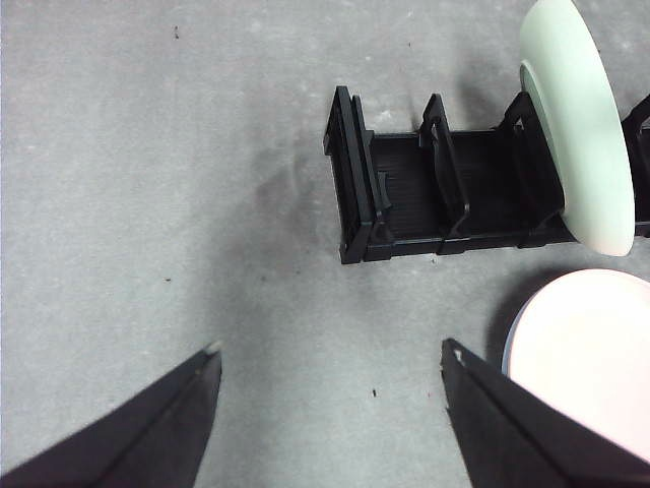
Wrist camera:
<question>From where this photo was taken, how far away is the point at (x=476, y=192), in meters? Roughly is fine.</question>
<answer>0.42 m</answer>
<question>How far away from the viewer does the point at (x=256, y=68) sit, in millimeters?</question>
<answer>453 mm</answer>
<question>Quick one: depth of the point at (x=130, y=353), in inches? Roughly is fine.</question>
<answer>13 in</answer>
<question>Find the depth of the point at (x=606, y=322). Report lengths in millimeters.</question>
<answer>401 mm</answer>
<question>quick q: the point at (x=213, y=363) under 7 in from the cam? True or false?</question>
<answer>True</answer>
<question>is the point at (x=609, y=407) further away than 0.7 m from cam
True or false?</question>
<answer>False</answer>
